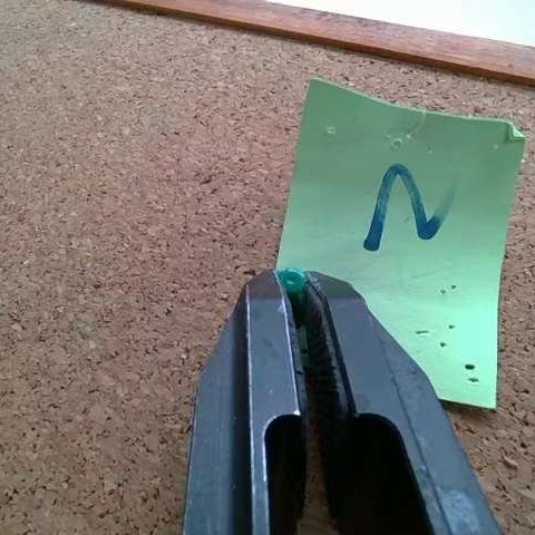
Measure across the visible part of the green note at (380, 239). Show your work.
True size ≈ 5.3 cm
Edge pixels: (285, 224), (501, 260)
Size in the image = sqrt((501 - 285)^2 + (260 - 224)^2) = 219 px
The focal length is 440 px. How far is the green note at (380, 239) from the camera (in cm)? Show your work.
Depth = focal length * true size / size in the image = 440 * 5.3 / 219 = 10.6 cm
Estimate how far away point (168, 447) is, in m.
0.090
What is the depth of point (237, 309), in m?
0.081
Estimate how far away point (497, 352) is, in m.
0.094
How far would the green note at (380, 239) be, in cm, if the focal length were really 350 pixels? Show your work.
Depth = focal length * true size / size in the image = 350 * 5.3 / 219 = 8.5 cm
